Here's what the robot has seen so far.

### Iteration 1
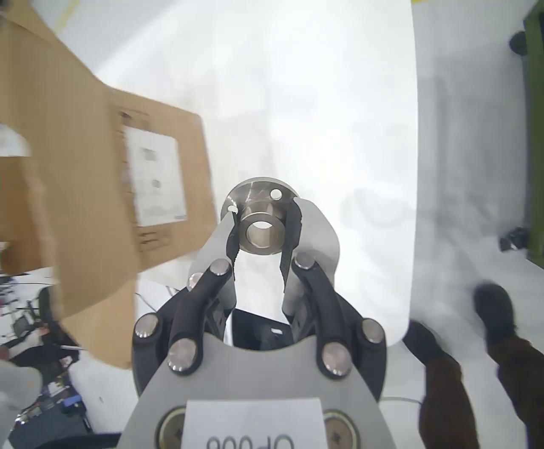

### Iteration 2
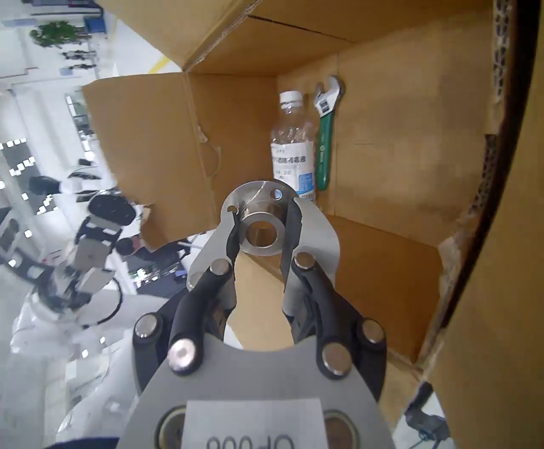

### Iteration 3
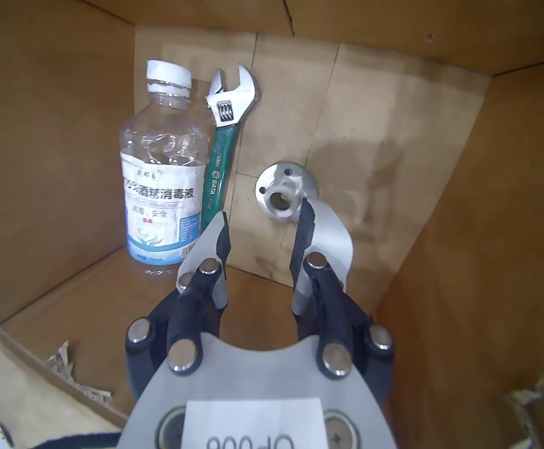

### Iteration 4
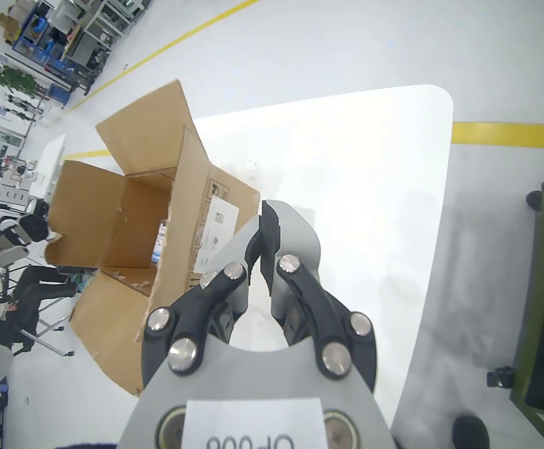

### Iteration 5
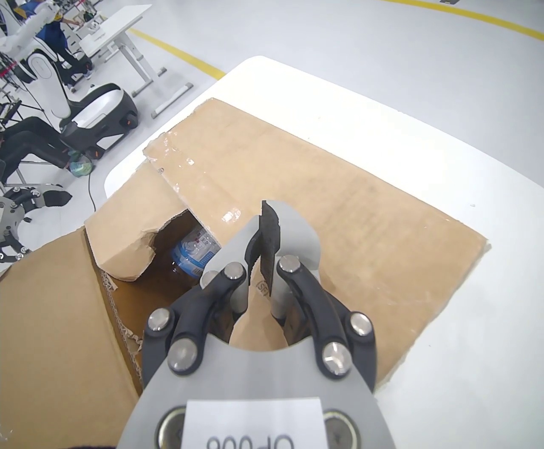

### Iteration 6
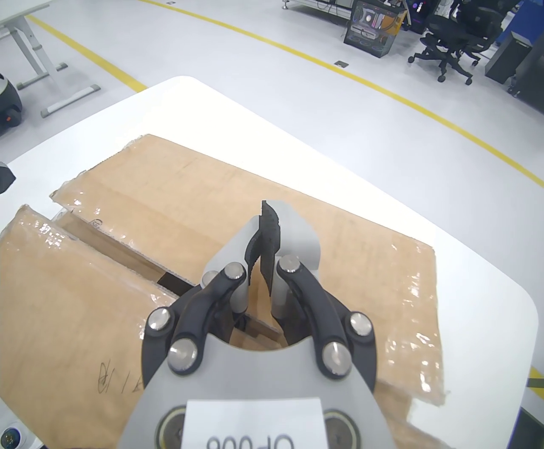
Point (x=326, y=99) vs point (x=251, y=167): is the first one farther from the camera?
Yes.
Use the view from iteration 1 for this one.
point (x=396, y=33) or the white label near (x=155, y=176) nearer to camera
Point (x=396, y=33).
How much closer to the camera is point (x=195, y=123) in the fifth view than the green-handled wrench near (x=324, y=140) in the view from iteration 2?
43mm.
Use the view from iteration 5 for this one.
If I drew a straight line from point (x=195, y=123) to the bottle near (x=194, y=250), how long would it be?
169mm.
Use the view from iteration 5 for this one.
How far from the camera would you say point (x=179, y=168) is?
211mm.
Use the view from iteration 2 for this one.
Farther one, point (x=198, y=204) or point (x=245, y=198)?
Point (x=198, y=204).
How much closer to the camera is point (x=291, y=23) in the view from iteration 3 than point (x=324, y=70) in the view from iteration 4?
1034mm.
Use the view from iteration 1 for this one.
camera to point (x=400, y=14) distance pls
196mm.
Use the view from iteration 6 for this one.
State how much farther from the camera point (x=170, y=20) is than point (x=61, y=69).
562mm.
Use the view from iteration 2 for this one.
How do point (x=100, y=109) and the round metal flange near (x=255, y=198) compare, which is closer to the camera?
The round metal flange near (x=255, y=198).
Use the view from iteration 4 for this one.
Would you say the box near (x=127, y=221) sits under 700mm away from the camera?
Yes.
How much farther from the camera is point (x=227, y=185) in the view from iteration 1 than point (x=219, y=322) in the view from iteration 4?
291mm.
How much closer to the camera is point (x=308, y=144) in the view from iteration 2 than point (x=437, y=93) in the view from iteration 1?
381mm.
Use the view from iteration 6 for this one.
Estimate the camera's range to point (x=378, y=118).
1480mm.
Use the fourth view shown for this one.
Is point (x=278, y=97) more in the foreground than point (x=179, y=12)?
Yes.
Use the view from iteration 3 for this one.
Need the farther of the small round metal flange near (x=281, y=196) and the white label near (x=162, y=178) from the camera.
The small round metal flange.
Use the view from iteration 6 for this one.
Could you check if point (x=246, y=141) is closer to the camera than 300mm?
No.
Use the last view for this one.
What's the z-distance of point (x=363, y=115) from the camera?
1488mm.
